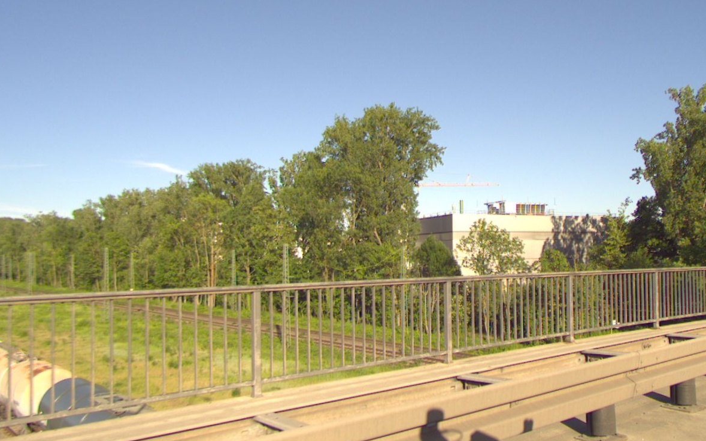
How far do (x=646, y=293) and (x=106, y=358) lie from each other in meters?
58.2

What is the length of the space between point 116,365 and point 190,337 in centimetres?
1392

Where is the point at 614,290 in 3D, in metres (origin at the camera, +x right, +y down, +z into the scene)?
(4.10, 1.06, 8.99)

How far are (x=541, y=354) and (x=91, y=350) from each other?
4631 cm

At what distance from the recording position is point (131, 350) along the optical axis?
63.9 meters

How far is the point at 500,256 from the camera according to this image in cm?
6732

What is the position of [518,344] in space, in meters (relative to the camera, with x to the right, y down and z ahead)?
(17.95, 12.95, 62.83)

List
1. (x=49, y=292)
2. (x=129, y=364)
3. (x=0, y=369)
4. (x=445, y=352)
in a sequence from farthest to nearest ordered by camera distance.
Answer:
1. (x=445, y=352)
2. (x=129, y=364)
3. (x=0, y=369)
4. (x=49, y=292)

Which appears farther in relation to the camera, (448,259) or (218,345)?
(448,259)

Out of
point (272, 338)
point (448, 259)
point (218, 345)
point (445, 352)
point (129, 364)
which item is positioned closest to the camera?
point (129, 364)

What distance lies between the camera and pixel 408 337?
7041 centimetres

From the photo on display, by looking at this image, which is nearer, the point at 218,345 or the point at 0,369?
the point at 0,369

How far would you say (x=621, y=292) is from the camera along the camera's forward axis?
9142 millimetres

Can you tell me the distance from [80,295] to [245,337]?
222 ft

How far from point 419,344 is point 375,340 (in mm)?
5835

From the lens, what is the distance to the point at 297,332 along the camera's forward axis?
79.5m

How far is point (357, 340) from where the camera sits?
70.2 metres

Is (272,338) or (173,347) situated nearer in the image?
(173,347)

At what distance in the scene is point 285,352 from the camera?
59.2 meters

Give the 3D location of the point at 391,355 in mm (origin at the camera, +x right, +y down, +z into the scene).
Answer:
(3901, 12916, 58557)

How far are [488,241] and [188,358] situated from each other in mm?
35096

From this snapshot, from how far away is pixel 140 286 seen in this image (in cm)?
489

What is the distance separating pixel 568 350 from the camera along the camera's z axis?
56.4 metres
